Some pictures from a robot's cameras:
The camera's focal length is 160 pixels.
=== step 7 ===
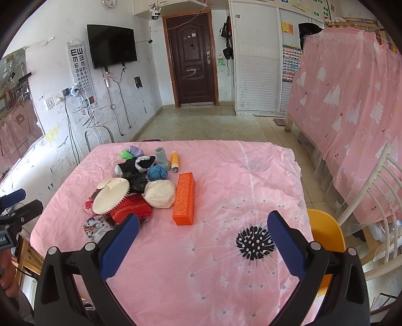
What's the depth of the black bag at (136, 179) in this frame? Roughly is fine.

~26 centimetres

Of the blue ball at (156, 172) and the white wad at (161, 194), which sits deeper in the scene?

the blue ball

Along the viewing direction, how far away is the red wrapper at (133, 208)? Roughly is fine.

~20 centimetres

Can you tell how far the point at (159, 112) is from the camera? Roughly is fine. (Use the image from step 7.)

~283 centimetres

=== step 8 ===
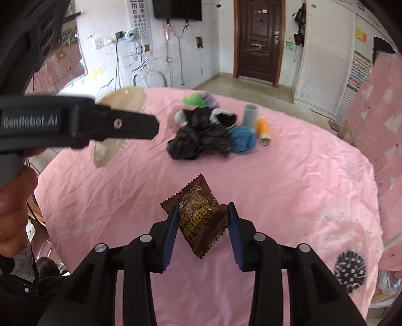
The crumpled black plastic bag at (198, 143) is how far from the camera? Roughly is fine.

~17 centimetres

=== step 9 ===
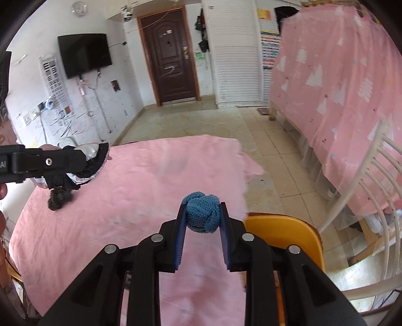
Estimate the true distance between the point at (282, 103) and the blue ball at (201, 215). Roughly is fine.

~177 centimetres

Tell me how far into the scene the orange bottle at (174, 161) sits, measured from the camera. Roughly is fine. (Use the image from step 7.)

~31 centimetres

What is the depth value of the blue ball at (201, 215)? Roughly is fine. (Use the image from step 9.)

~11 centimetres

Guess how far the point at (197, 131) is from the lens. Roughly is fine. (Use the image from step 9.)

~189 centimetres

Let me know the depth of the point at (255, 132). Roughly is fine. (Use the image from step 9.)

~171 centimetres

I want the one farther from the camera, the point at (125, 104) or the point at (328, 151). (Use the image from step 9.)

the point at (125, 104)

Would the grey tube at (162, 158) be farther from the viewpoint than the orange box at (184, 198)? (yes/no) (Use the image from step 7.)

yes

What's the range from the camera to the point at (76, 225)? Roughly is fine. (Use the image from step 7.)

~21 centimetres

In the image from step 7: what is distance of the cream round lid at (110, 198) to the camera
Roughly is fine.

~21 centimetres

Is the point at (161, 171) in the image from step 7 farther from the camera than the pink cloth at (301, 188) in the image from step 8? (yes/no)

yes

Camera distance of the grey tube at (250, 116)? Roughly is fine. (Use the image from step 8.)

~19 centimetres

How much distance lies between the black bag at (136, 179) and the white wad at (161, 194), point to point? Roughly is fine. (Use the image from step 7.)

~6 centimetres

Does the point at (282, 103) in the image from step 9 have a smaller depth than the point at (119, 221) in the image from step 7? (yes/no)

no

